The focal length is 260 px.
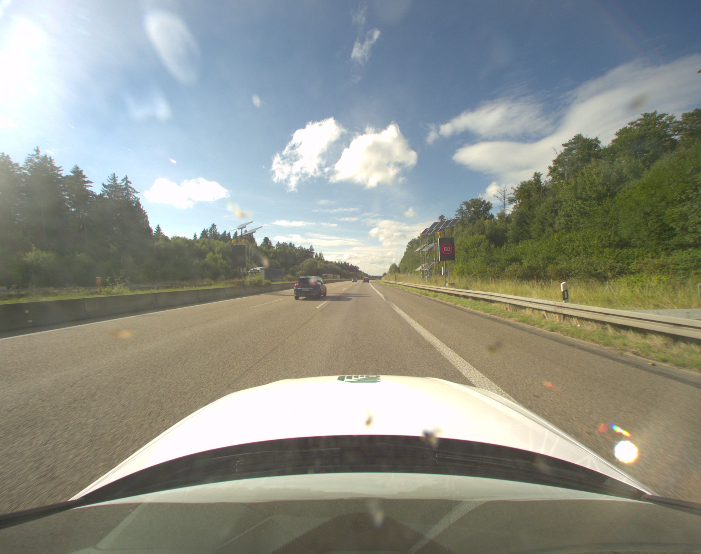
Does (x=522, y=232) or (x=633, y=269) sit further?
(x=522, y=232)

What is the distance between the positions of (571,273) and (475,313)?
18201 mm

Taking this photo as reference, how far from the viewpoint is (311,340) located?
21.2 ft

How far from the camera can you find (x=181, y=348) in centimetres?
577

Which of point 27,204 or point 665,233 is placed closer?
point 665,233

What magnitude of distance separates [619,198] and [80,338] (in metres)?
45.4

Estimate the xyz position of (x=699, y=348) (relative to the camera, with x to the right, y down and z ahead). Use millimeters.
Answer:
(5763, 1206, 4390)

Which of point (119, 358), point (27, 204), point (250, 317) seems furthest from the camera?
point (27, 204)

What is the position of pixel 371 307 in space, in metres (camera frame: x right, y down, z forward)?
(0.85, 1.63, 13.51)

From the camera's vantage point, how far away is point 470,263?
36541mm

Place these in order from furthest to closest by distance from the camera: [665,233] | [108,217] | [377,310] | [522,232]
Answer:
[108,217]
[522,232]
[665,233]
[377,310]

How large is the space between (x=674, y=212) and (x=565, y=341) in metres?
25.5

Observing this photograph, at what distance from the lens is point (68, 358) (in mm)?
5119

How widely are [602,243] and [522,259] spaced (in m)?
8.26

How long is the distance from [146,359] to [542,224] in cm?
5097

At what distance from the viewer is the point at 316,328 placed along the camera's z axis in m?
7.94

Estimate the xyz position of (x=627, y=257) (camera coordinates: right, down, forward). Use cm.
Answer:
(2328, -148, 2247)

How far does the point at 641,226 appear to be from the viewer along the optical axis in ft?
76.3

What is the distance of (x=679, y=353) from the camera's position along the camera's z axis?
4463mm

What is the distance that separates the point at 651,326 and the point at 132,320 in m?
14.9

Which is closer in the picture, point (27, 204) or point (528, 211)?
point (528, 211)

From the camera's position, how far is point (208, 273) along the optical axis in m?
76.5

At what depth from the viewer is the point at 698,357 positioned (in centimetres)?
421
